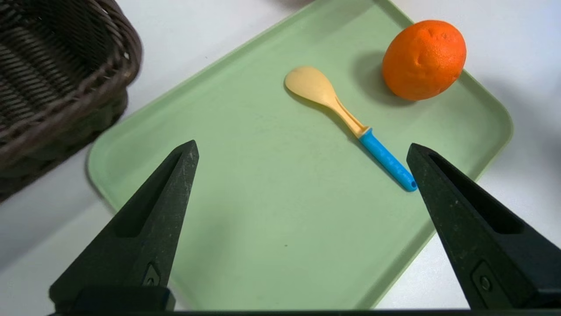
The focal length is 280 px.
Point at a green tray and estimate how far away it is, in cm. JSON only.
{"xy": [145, 132], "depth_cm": 26.6}
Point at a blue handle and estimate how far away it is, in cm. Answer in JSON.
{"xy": [387, 159], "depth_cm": 28.4}
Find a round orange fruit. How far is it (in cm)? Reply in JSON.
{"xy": [423, 59], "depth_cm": 26.0}
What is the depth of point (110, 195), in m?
0.244
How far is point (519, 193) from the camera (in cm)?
30.6
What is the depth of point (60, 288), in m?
0.061
